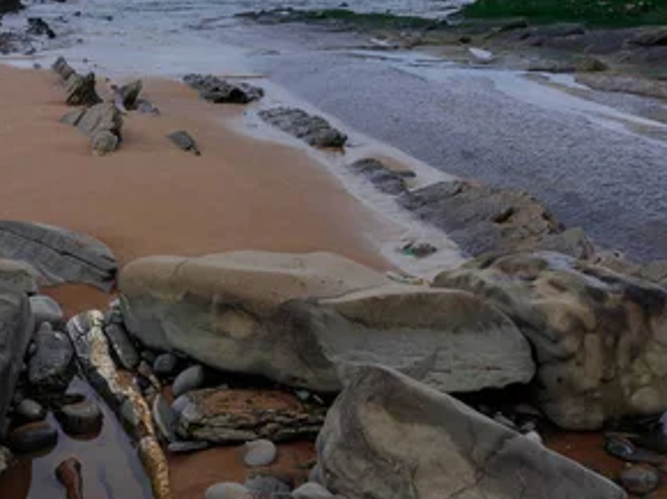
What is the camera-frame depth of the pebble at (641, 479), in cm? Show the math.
Edges: (618, 479), (660, 479)
Actual size across the view ≈ 20.1 cm
Size in pixels = 660 - 618 = 42 px
Focal length ≈ 880 px
Depth = focal length × actual size / size in pixels = 880 × 20.1 / 42 = 421.1 cm
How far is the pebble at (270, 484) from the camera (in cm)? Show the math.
Edges: (244, 483), (289, 483)
Actual size across the view ≈ 19.6 cm
Size in pixels = 289 - 244 = 45 px
Depth = focal length × actual size / size in pixels = 880 × 19.6 / 45 = 383.3 cm
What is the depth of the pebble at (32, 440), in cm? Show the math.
Edges: (5, 443), (58, 432)
Actual size across the view ≈ 25.6 cm
Size in pixels = √((58 - 5)² + (443 - 432)²) = 54 px
Depth = focal length × actual size / size in pixels = 880 × 25.6 / 54 = 417.2 cm
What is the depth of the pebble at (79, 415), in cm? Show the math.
Edges: (55, 417), (103, 417)
Actual size across the view ≈ 24.0 cm
Size in pixels = 103 - 55 = 48 px
Depth = focal length × actual size / size in pixels = 880 × 24.0 / 48 = 440.0 cm
